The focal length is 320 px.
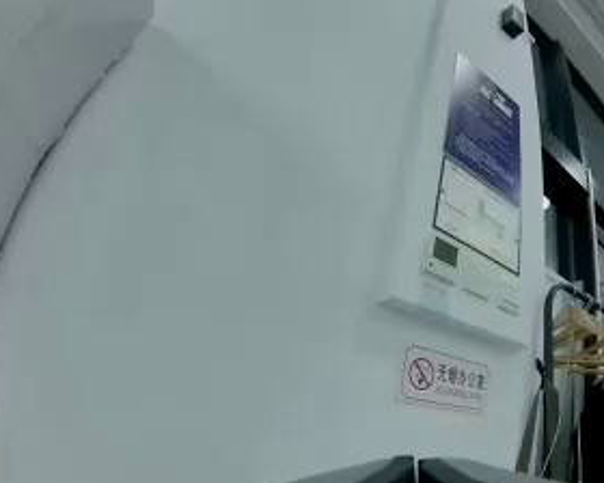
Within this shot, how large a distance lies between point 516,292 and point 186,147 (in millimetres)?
770

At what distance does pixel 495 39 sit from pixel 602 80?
10.474 ft

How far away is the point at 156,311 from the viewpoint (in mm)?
475

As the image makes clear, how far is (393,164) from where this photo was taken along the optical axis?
2.362 ft

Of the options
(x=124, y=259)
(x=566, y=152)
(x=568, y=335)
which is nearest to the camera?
(x=124, y=259)

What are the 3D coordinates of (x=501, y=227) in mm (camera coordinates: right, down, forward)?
(496, -52, 725)

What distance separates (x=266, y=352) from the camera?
1.663 ft

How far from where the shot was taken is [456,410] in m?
0.566

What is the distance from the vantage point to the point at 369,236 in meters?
0.640

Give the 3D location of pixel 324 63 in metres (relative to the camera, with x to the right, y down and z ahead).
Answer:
(0.034, -0.415, 0.748)

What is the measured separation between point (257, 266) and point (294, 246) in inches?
2.90

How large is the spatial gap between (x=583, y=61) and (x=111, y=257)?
4.373 meters

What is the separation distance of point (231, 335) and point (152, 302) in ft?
0.408

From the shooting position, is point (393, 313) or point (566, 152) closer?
point (393, 313)

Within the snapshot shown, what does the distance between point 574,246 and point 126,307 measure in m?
2.263

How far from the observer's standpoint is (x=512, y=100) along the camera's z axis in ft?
3.140

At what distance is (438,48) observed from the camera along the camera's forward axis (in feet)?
2.934

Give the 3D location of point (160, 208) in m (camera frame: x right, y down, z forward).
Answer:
(-0.218, -0.054, 0.526)

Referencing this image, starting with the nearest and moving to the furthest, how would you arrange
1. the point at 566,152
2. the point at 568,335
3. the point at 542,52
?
the point at 568,335
the point at 566,152
the point at 542,52

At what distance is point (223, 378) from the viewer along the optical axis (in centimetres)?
47.2

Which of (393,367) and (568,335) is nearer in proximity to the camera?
(393,367)

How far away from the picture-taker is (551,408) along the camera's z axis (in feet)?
1.759

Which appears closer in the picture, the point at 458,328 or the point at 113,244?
the point at 113,244
